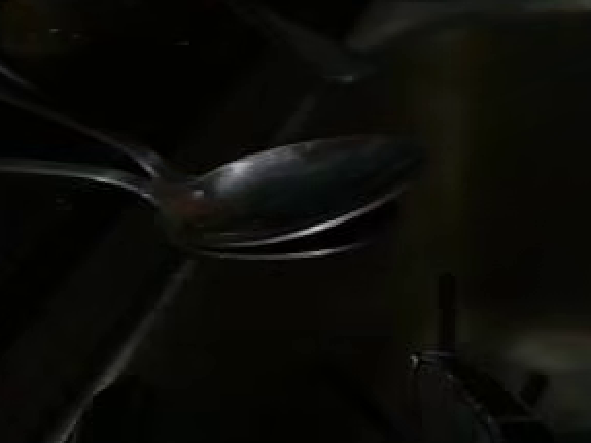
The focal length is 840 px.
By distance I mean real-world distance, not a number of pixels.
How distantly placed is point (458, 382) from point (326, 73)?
0.180m

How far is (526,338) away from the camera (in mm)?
375

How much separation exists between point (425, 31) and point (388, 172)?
18.2 centimetres

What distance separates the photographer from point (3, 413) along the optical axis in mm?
170

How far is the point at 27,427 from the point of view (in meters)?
0.173

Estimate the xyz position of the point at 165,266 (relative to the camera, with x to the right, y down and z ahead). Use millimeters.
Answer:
(-35, 12, 218)

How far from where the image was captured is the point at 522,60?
1.120ft

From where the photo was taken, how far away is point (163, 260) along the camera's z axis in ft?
0.714

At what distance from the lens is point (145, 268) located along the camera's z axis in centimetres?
21.2

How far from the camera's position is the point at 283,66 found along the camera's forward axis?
28.3 centimetres

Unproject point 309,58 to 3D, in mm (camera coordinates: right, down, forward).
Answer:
(4, -53, 275)

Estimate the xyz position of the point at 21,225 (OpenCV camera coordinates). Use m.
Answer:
(-0.069, 0.001, 0.203)

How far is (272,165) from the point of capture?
18.6cm

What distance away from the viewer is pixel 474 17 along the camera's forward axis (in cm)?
34.9
